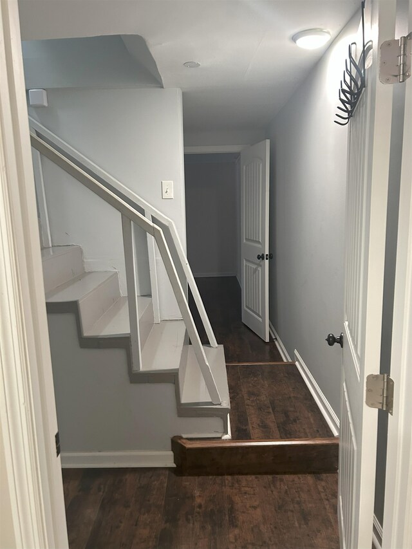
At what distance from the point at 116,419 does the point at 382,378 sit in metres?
1.63

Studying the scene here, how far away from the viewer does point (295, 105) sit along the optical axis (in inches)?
116

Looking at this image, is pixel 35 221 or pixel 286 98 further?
pixel 286 98

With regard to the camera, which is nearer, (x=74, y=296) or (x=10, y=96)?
(x=10, y=96)

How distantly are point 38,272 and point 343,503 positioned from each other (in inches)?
51.0

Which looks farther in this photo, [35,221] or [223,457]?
[223,457]

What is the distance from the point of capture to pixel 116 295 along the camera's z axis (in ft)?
9.83

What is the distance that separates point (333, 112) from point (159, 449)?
2062mm

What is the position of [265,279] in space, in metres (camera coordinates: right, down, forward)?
(0.58, 0.05, 3.83)

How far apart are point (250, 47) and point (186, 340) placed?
1916 mm

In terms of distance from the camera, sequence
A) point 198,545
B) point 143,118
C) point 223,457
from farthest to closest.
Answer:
point 143,118 > point 223,457 > point 198,545

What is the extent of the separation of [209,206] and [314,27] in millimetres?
5572

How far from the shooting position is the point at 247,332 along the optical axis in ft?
14.0

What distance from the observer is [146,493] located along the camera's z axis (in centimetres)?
198

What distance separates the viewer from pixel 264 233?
378cm

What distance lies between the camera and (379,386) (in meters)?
0.95

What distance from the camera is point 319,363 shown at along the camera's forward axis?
2512mm

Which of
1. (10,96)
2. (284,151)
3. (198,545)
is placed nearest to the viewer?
(10,96)

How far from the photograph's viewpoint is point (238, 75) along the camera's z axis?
2527 mm

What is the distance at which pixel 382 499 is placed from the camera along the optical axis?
4.86 feet

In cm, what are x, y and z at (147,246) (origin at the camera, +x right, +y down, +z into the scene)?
(-46, -22, 308)

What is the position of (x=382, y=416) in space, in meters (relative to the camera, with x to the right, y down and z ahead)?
(0.65, 0.52, 1.44)

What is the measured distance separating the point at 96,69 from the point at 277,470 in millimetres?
2918
